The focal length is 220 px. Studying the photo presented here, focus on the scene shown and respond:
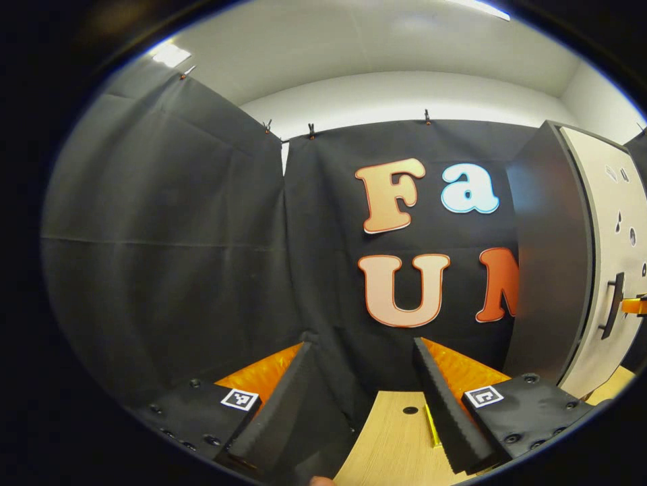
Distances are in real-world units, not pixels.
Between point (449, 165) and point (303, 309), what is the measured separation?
89.7 centimetres

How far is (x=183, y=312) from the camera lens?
0.430 metres

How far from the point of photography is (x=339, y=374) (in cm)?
83.1

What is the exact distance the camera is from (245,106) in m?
1.859

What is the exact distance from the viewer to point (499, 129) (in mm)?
609

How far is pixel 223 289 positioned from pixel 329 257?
1.525ft

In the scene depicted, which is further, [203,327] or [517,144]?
[517,144]

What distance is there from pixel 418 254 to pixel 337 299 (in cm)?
39.2

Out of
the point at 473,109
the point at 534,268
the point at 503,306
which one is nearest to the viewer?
the point at 534,268

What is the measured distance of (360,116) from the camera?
94.2 cm

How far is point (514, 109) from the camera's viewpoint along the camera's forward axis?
72.7cm

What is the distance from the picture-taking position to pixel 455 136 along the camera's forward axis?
0.707m

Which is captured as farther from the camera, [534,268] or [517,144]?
[517,144]

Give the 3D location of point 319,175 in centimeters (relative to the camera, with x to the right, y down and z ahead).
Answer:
(-2.8, -34.8, 94.8)

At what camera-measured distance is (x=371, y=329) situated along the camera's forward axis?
0.801 metres

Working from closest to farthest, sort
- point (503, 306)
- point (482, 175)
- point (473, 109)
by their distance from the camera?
point (503, 306), point (482, 175), point (473, 109)

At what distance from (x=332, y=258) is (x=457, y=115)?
1007 millimetres

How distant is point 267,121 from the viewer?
2.885 ft

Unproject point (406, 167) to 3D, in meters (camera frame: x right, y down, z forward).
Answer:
(0.329, -0.354, 0.786)

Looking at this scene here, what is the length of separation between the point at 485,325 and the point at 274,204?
996mm

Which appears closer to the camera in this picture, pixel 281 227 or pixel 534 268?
pixel 534 268

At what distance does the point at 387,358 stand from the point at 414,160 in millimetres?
947

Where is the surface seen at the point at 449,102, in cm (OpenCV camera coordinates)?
(75.4, -106.0, 93.5)
